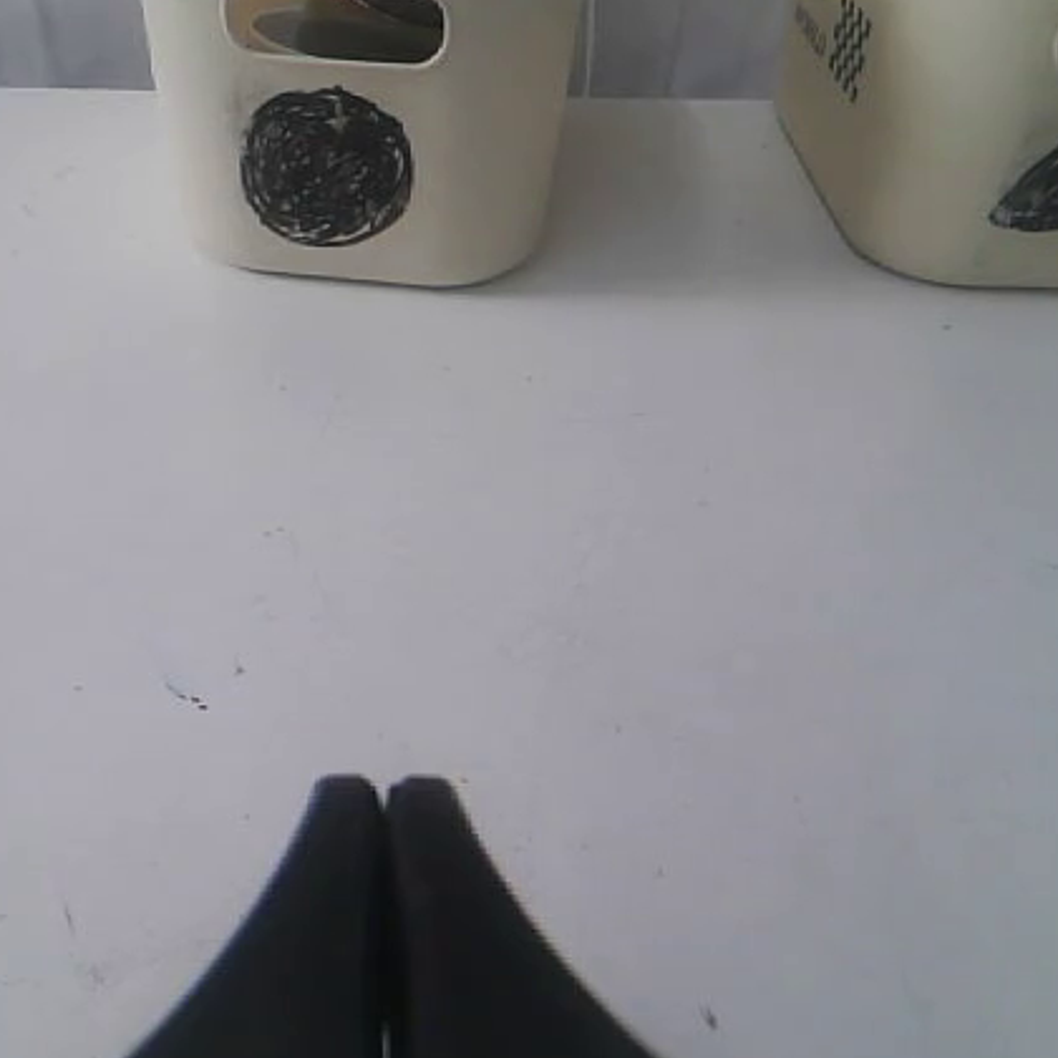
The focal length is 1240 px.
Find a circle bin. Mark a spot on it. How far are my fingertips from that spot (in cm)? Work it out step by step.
Where the fingertips would meet: at (383, 866), depth ≈ 12.0 cm
Circle bin: at (379, 152), depth ≈ 45.8 cm
Forward = object depth − fingertip depth = 45.8 − 12.0 = 33.8 cm
Right of the fingertips ≈ 0.3 cm
Down from the fingertips ≈ -17.3 cm
Straight-line distance = √(forward² + right² + down²) = √(33.8² + 0.3² + (-17.3)²) = 38.0 cm
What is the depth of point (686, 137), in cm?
63.9
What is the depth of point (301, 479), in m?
0.406
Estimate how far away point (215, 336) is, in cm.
47.7
